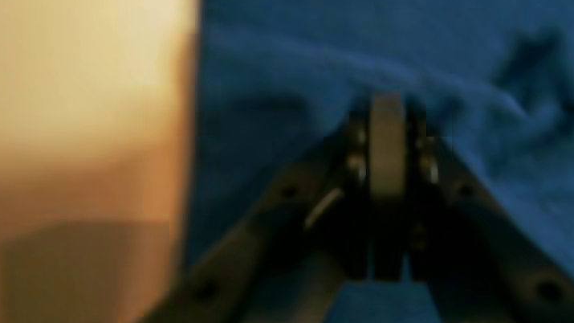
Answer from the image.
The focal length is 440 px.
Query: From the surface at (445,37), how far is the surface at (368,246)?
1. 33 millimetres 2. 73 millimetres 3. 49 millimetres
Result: 2. 73 millimetres
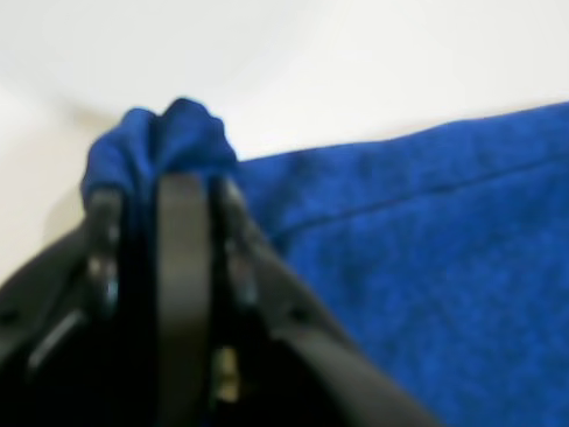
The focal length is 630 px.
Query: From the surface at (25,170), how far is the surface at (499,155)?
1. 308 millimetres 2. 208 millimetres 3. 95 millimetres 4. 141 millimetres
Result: 3. 95 millimetres
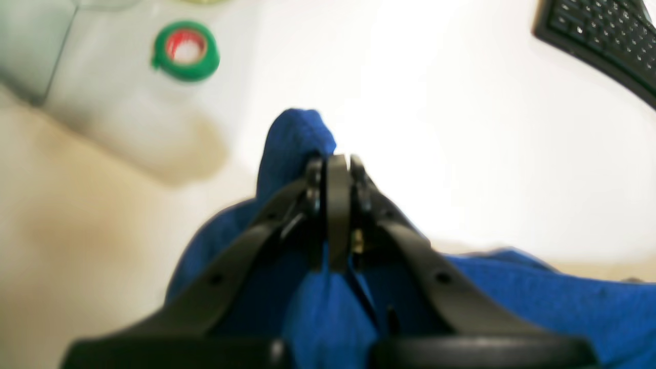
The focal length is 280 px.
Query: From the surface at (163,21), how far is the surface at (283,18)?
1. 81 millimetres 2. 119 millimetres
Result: 2. 119 millimetres
